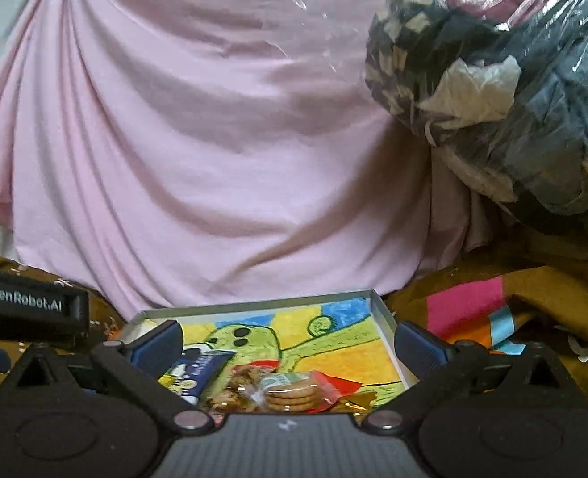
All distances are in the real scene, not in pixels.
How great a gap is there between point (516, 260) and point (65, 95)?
838mm

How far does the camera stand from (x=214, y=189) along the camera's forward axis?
1.635ft

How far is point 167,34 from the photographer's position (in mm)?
517

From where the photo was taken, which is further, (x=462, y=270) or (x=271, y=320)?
(x=271, y=320)

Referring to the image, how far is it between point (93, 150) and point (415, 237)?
56.6 centimetres

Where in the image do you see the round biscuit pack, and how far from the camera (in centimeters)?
(291, 396), 25.0 centimeters

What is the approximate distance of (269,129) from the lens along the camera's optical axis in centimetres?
51.4

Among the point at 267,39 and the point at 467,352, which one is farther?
the point at 267,39

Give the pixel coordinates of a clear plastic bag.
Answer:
(510, 90)

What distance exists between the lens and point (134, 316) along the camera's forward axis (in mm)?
467

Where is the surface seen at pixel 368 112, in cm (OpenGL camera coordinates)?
(12.7, 21.3, -52.3)

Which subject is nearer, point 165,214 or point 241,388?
point 241,388

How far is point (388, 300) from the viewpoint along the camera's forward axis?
44.7 cm

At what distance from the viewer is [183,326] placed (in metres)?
0.468

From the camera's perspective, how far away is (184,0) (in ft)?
1.582

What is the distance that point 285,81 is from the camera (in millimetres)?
513

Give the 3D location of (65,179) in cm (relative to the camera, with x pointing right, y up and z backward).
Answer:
(-38.5, 10.1, -45.5)

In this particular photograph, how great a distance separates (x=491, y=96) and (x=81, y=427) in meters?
0.356

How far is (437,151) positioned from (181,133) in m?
0.400
